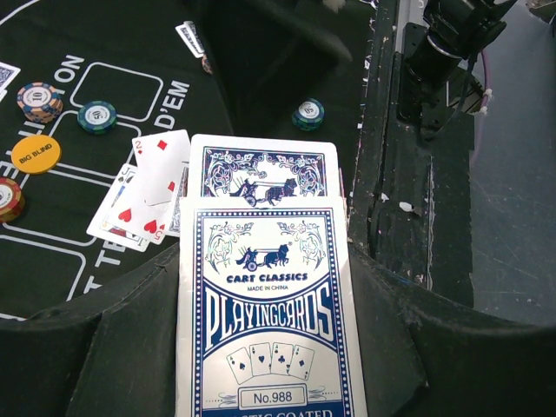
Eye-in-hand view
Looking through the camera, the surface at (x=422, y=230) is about 40.9 cm away.
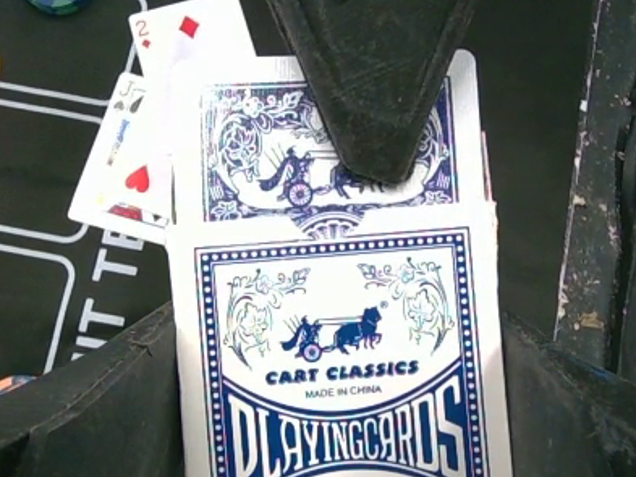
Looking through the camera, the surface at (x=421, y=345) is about 12.2 cm away.
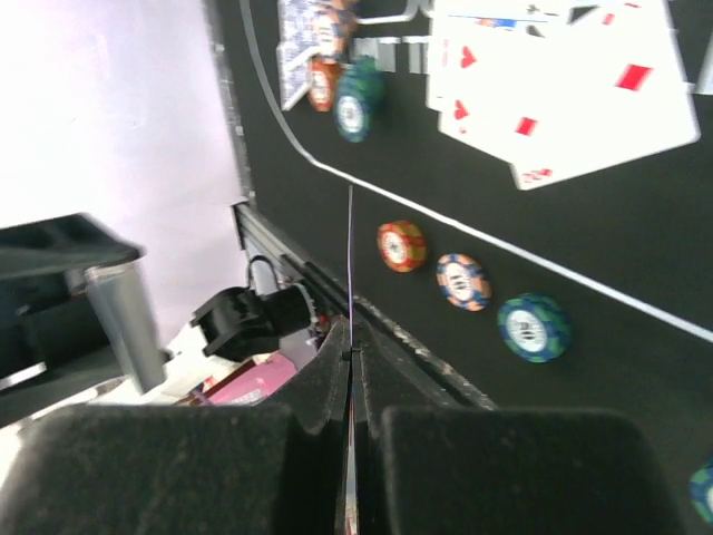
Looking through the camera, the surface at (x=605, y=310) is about 22.1 cm away.
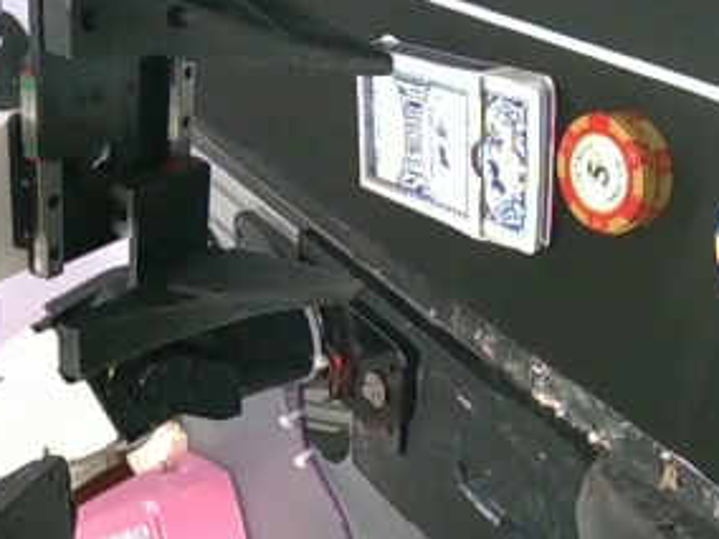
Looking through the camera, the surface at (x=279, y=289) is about 39.9 cm away.
